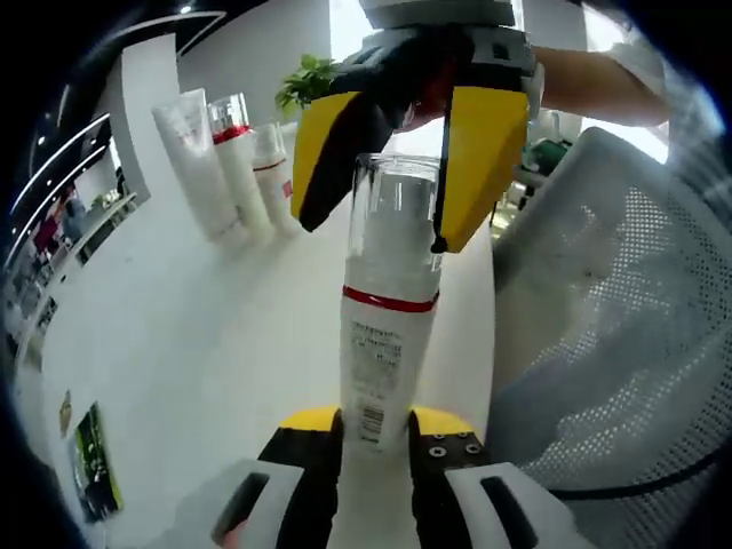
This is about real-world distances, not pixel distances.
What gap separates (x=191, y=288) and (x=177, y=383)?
0.11 meters

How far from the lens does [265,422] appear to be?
0.12 m

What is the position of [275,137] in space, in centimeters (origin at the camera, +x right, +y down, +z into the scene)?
(-9.1, -14.3, 16.6)

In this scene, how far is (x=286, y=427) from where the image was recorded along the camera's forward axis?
3.08 inches

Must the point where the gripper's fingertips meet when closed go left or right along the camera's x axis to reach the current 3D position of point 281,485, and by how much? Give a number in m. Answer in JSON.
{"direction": "left", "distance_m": 0.023}

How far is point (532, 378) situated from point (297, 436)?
0.14 metres

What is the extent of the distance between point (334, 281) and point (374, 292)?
5.02 inches

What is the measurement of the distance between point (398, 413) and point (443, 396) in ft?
0.16

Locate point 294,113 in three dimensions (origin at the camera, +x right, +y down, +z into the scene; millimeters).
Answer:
(-374, -834, 810)

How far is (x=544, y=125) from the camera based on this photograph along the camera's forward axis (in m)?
1.04

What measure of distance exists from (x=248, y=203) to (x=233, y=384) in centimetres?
18.5

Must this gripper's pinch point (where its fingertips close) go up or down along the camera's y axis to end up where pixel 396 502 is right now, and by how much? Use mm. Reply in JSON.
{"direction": "down", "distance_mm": 53}

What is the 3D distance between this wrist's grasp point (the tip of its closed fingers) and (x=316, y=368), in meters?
0.04

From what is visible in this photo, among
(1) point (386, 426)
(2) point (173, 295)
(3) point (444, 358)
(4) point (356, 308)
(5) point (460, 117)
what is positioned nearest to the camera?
(5) point (460, 117)

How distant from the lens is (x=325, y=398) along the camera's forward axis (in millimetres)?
130

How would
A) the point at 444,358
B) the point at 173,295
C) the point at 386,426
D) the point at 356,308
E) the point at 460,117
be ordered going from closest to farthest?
the point at 460,117 < the point at 356,308 < the point at 386,426 < the point at 444,358 < the point at 173,295

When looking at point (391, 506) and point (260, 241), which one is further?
point (260, 241)

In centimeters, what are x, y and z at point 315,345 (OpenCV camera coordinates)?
(-4.1, 3.2, 15.5)

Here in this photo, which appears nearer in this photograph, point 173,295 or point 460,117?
point 460,117

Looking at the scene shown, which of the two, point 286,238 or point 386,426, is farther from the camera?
point 286,238

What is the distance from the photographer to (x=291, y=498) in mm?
44

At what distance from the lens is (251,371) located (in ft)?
0.47

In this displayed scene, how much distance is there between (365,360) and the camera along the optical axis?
7.9cm

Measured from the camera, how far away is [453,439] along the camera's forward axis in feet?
0.26

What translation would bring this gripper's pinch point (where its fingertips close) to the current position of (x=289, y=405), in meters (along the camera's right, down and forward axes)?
(-0.049, 0.013, 0.003)

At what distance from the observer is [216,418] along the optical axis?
118 millimetres

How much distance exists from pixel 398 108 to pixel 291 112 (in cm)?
110.9
